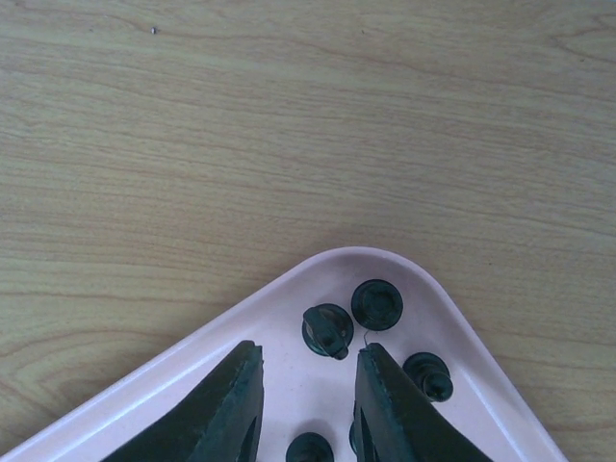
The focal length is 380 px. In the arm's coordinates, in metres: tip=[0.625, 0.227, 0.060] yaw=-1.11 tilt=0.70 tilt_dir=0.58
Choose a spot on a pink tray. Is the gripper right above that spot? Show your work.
Pink tray: pixel (309, 387)
Where the gripper would land: (320, 356)
Error right in the image ≈ -0.005 m
Error up in the image ≈ -0.011 m
Image right, in the arm's axes = (cos(yaw), sin(yaw)) = (cos(-1.11), sin(-1.11)) = (0.445, -0.896)
Image up, in the arm's axes = (-sin(yaw), cos(yaw)) = (0.896, 0.445)
Move = error right × image right + error up × image up = -0.005 × (0.445, -0.896) + (-0.011) × (0.896, 0.445) = (-0.012, 0.000) m
Goal = tip + move = (0.625, 0.227) + (-0.012, 0.000) = (0.613, 0.227) m
Distance to move = √((-0.012)² + 0.000²) = 0.012 m
Lined up (within 0.02 m)? 0.012 < 0.02, so yes
